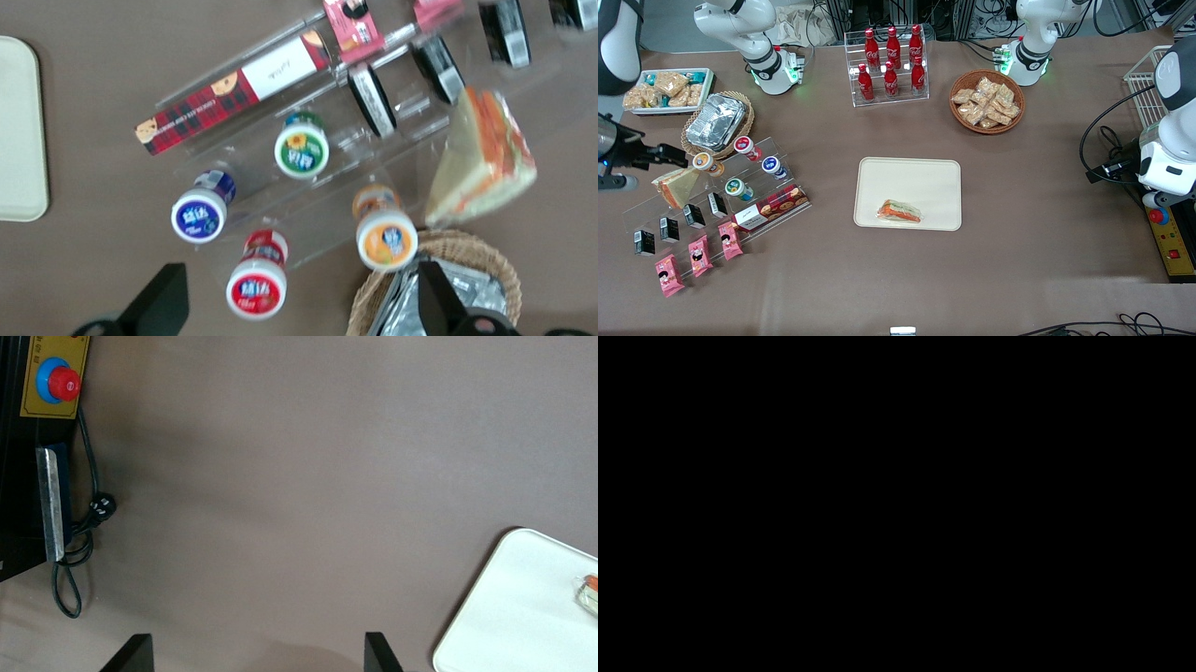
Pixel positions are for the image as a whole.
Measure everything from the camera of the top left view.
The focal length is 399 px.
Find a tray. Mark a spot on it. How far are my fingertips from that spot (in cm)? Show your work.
Where the fingertips would meet: pixel (306, 265), depth: about 15.5 cm
Tray: pixel (18, 129), depth: about 55.6 cm
Ahead = object depth - fingertip depth = 55.6 - 15.5 = 40.1 cm
Right of the fingertips: about -43.2 cm
Down from the fingertips: about -5.3 cm
Straight-line distance = sqrt(ahead^2 + right^2 + down^2) = sqrt(40.1^2 + (-43.2)^2 + (-5.3)^2) = 59.2 cm
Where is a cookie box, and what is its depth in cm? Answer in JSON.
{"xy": [229, 93], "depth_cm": 44.1}
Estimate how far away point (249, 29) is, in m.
0.54
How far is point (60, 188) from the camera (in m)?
0.58
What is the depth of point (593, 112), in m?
0.57
